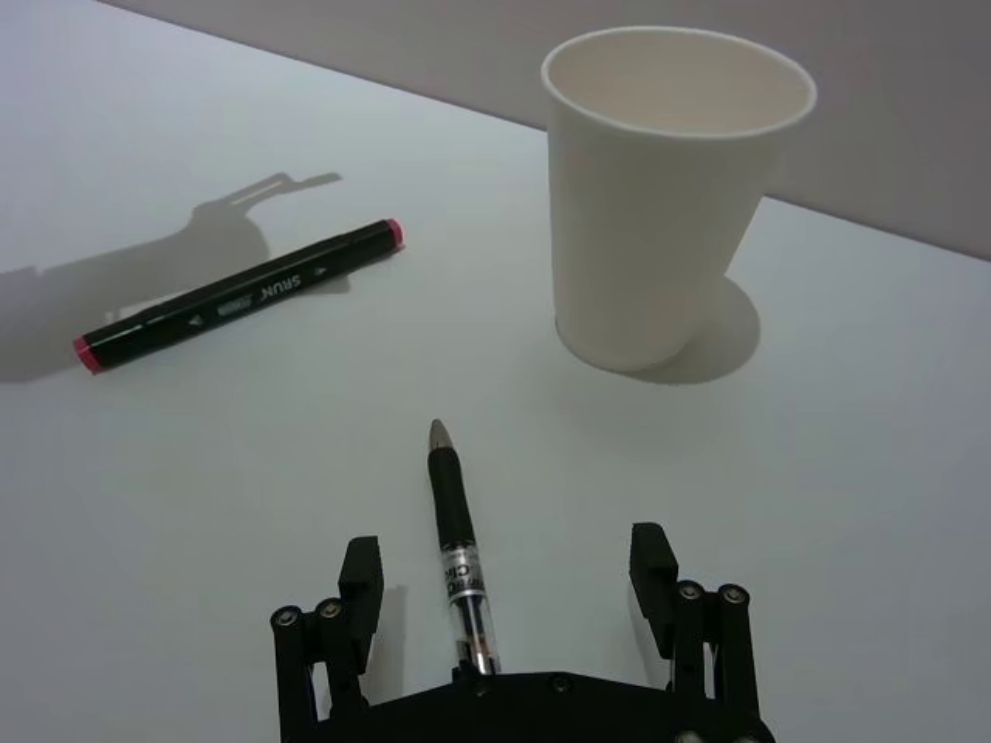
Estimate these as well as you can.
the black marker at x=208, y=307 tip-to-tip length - 155 millimeters
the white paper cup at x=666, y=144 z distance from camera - 179 millimeters
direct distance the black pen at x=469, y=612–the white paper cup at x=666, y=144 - 154 millimeters
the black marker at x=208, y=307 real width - 18 millimeters
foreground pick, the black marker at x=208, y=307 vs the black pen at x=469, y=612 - the black pen
